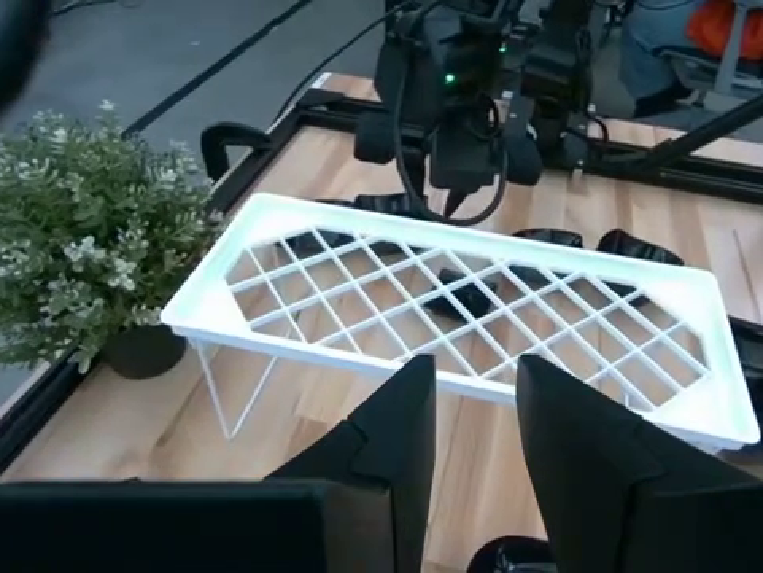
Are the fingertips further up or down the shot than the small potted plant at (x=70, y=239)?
down
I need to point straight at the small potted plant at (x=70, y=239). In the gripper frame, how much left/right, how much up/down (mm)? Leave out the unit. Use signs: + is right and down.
(-239, 23)
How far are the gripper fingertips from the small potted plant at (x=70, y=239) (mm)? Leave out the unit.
322
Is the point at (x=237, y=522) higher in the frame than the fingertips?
no
